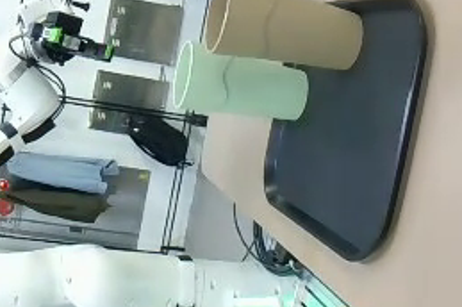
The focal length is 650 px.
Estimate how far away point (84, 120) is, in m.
4.39
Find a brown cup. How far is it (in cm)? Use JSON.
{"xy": [257, 20], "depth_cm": 63.1}
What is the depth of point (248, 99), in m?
0.78
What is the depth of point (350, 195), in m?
0.65
